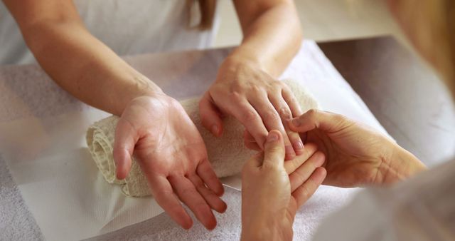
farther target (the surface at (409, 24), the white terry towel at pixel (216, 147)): the white terry towel at pixel (216, 147)
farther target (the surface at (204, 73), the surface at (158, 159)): the surface at (204, 73)
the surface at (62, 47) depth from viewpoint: 1.4 m
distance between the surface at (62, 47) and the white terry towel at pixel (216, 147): 0.3 m
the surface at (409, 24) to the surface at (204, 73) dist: 0.7 m
